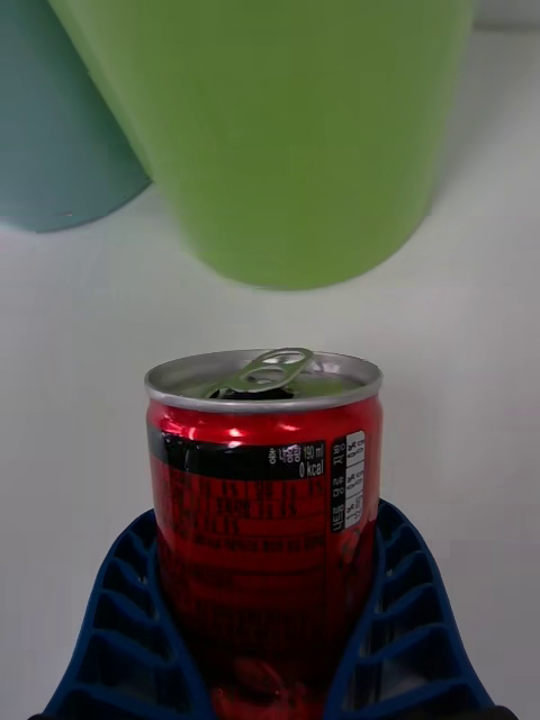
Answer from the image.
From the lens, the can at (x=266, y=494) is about 3 in away.
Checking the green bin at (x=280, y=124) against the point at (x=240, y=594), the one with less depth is the point at (x=240, y=594).
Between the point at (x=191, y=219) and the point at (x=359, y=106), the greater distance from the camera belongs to the point at (x=191, y=219).
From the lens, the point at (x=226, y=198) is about 7 in away.
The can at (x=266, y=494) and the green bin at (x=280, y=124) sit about 5 in from each other.
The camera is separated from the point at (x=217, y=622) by 4 in.
